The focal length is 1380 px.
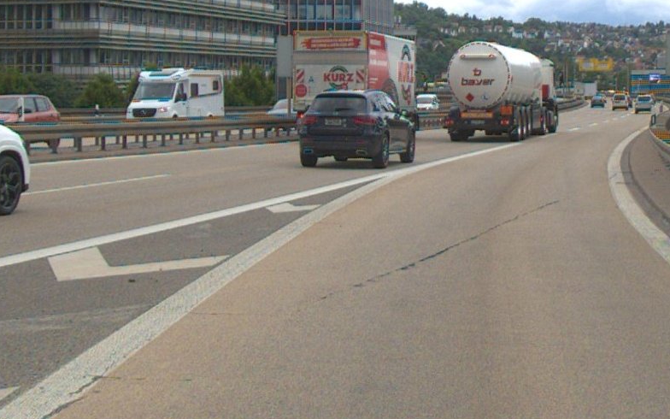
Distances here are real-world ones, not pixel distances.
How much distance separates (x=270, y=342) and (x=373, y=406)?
6.27 ft

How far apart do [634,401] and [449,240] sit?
26.9 feet

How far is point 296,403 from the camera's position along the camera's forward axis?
7127mm

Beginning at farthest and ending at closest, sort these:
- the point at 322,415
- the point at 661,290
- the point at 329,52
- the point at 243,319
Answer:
1. the point at 329,52
2. the point at 661,290
3. the point at 243,319
4. the point at 322,415

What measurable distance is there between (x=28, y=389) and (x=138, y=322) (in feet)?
7.00

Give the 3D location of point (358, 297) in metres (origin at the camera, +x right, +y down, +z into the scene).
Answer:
(0.19, 0.66, 11.03)

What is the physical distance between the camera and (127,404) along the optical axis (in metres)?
7.05

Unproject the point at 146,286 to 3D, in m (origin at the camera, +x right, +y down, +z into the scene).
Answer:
(-1.52, 0.58, 11.34)

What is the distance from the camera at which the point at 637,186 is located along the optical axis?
2460 centimetres

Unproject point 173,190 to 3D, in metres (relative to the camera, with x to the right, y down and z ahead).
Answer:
(-2.55, -0.30, 22.18)

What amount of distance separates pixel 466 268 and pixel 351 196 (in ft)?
28.3

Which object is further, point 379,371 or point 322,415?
point 379,371

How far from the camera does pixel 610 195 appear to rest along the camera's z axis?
72.9ft

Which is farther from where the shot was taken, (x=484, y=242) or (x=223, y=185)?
(x=223, y=185)

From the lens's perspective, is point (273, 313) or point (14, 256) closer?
point (273, 313)

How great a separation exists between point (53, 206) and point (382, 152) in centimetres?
1186

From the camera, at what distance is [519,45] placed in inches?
2205

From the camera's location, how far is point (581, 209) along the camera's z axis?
19.9 meters

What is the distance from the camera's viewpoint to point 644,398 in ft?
24.5

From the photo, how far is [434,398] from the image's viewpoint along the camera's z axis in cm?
731

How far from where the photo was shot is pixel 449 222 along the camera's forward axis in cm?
1744

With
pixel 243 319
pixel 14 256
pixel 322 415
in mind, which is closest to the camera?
pixel 322 415

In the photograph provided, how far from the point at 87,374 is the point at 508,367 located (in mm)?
2420
